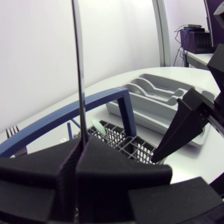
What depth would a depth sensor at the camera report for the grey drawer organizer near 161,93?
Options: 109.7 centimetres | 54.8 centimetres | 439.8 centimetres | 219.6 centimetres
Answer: 54.8 centimetres
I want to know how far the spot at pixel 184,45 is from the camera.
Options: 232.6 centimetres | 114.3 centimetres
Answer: 114.3 centimetres
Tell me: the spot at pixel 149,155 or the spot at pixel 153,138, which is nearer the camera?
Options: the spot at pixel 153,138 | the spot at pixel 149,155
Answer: the spot at pixel 149,155
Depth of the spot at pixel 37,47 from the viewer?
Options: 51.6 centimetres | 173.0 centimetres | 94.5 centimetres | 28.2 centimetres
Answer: 51.6 centimetres
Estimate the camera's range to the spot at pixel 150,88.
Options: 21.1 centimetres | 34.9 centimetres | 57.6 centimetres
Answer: 57.6 centimetres
